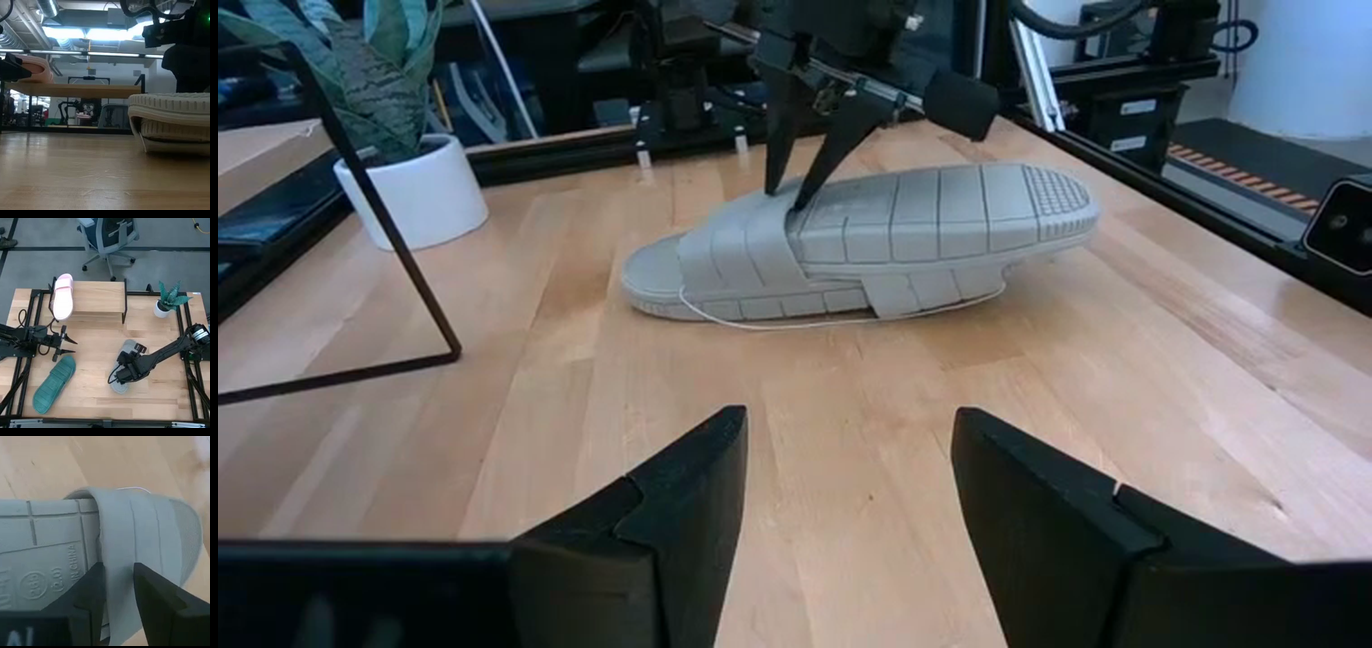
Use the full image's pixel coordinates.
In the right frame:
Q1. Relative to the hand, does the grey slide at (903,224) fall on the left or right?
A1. right

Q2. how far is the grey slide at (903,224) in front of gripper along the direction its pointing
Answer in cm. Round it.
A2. 22

